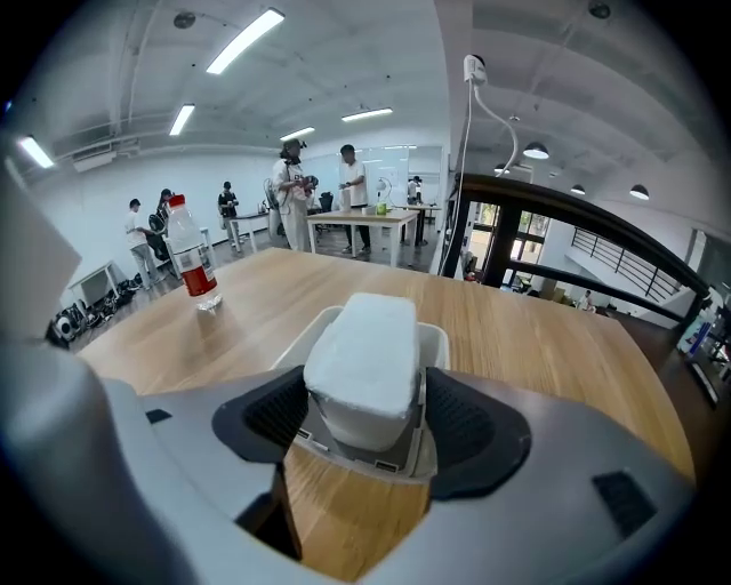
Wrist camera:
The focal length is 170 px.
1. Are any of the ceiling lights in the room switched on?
Yes, several are on
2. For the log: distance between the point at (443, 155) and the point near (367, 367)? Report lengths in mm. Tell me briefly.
Roughly 4955 millimeters in a straight line.
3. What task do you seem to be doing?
Picking up or placing a white object at a container
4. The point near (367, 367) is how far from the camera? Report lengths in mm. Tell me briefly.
Estimated at 79 millimeters.
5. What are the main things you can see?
Gripper, white block-shaped object, light container, bottle, wooden tables, people, ceiling lights
